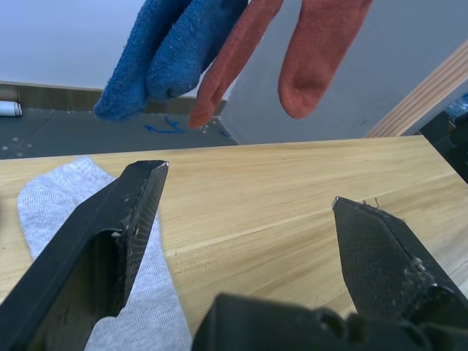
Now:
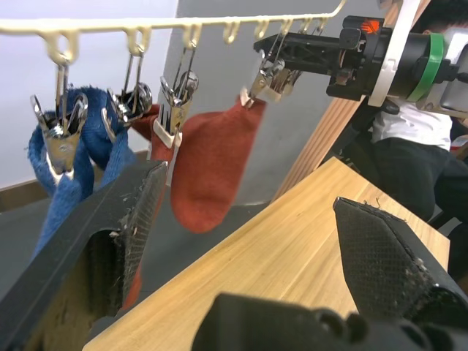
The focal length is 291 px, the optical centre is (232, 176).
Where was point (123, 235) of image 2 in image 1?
on the gripper
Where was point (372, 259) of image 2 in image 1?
on the gripper
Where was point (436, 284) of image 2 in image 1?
on the gripper
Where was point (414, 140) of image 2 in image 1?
out of view
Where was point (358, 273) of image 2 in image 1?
on the gripper
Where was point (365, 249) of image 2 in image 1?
on the gripper
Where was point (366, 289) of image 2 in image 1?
on the gripper
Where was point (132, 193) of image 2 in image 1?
on the gripper
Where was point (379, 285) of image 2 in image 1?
on the gripper
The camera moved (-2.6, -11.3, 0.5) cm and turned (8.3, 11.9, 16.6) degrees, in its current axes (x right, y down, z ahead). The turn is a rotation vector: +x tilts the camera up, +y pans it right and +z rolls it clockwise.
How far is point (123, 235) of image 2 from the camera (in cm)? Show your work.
In image 1: it moves with the camera, so can't triangulate
Depth ≈ 6.2 cm
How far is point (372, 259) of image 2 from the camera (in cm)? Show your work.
In image 1: it moves with the camera, so can't triangulate
Depth ≈ 7.8 cm
